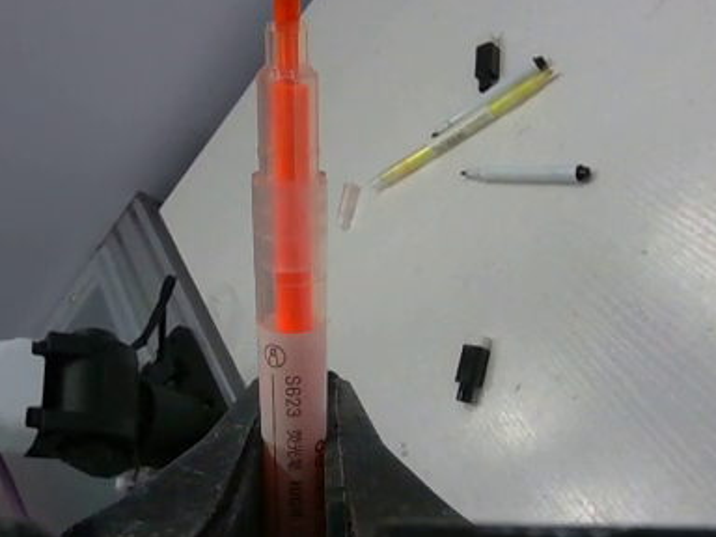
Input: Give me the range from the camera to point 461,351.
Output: roughly 17.5 in
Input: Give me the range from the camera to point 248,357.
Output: roughly 22.6 in
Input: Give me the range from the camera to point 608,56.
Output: roughly 17.6 in
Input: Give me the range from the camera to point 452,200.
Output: roughly 19.3 in
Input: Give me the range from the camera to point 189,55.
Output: roughly 27.5 in
